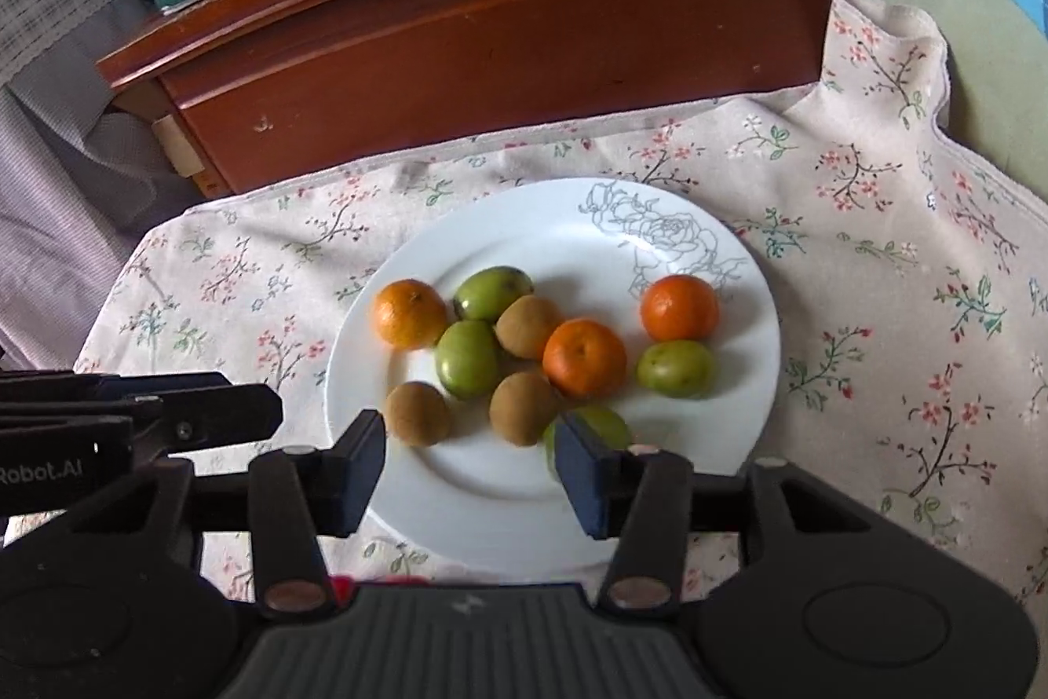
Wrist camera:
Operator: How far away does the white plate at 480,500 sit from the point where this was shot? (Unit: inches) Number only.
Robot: 8.6
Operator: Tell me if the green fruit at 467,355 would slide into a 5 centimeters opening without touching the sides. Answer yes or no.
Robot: yes
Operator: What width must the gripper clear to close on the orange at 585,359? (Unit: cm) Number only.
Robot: 3.3
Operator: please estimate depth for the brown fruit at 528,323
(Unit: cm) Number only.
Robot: 24.5
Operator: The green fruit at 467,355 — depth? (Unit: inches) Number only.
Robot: 9.6
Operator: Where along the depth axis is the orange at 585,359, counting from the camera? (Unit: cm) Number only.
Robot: 22.2
